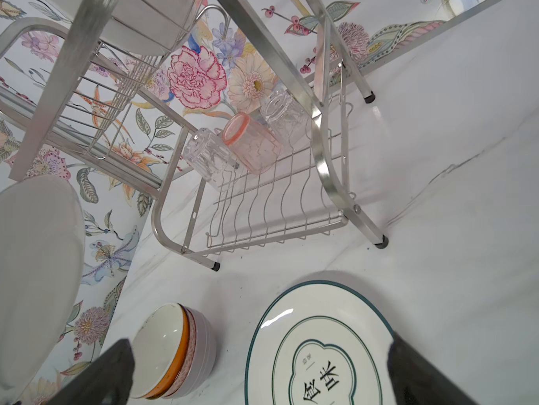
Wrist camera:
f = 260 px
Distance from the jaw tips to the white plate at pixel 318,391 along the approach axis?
approximately 11.0 cm

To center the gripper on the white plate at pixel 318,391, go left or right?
right

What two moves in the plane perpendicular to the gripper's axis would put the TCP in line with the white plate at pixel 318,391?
right by 7.0 cm, down by 21.7 cm

